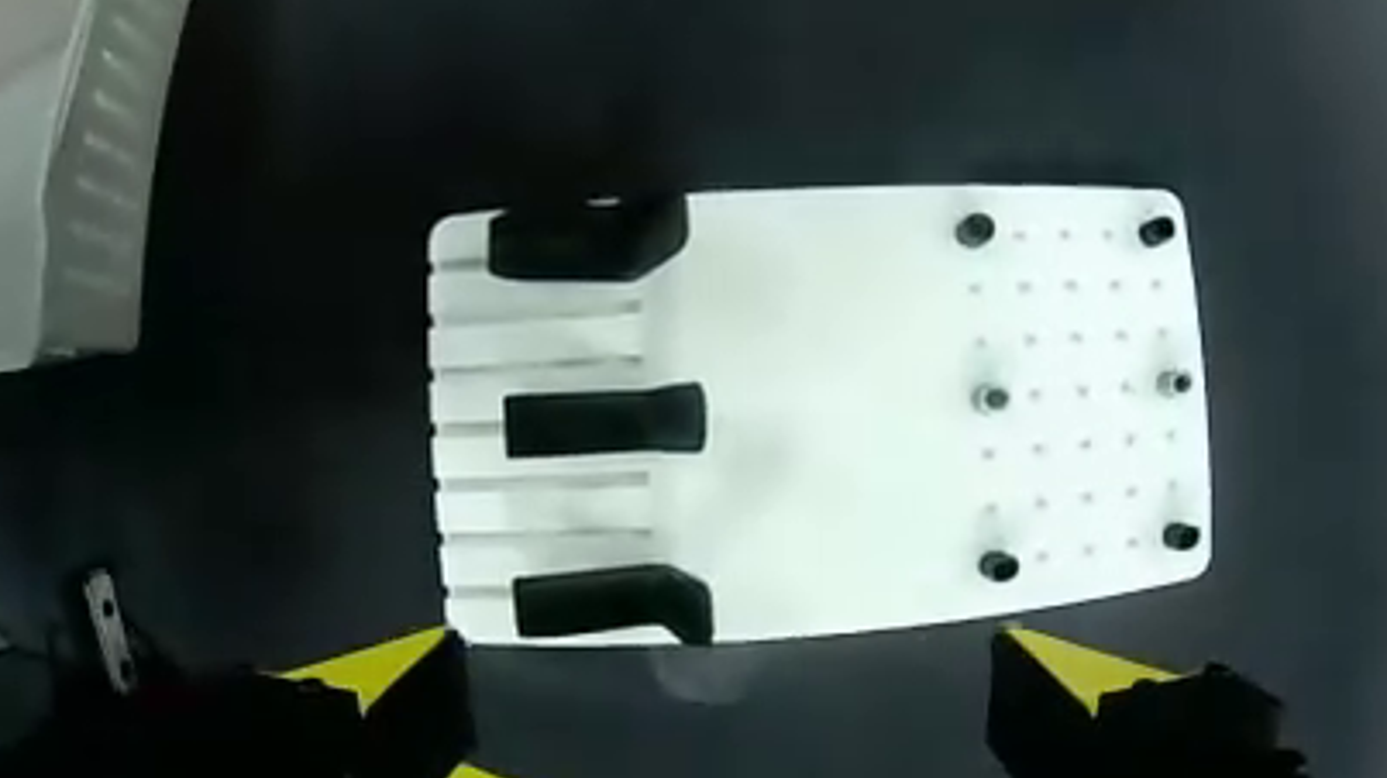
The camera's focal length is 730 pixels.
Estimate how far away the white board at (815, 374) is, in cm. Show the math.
Real size ≈ 15.6 cm
Opposite edges: (804, 191), (831, 631)
Apparent size = √((831 - 804)² + (631 - 191)²) = 441 px
Distance = focal length × real size / apparent size = 730 × 15.6 / 441 = 25.8 cm
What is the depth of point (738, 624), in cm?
24.5
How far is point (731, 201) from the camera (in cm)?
25.1
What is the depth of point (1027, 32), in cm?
26.5
